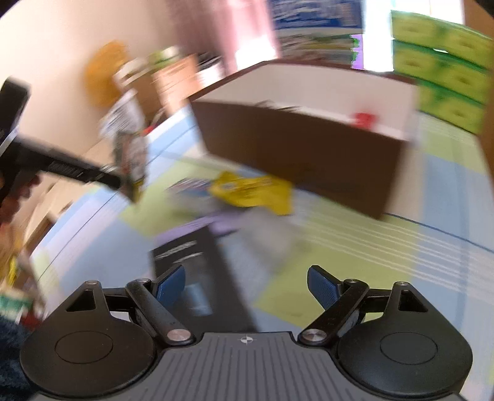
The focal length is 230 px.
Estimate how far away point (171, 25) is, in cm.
142.5
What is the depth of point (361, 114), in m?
0.377
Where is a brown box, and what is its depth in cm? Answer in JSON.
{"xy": [311, 146], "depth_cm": 25.4}
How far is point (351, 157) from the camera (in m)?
0.224
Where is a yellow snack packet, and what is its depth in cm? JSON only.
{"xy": [268, 191], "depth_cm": 32.1}
